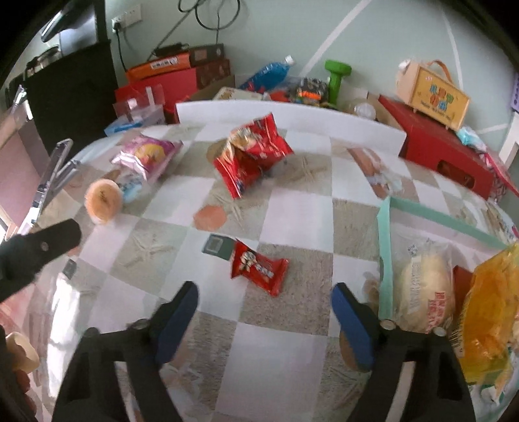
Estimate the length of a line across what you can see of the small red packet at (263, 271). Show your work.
Actual size ≈ 3.7 cm
Edges: (232, 259), (283, 279)
Size in the image = √((283 - 232)² + (279 - 259)²) = 55 px
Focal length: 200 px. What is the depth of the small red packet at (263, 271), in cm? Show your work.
Distance from the camera = focal length × actual size / size in the image = 200 × 3.7 / 55 = 13.5 cm
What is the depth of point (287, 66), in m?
0.374
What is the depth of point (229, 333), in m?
0.116
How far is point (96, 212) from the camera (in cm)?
14.7
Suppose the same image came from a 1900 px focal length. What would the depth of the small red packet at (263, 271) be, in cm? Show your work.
Distance from the camera = focal length × actual size / size in the image = 1900 × 3.7 / 55 = 127.8 cm
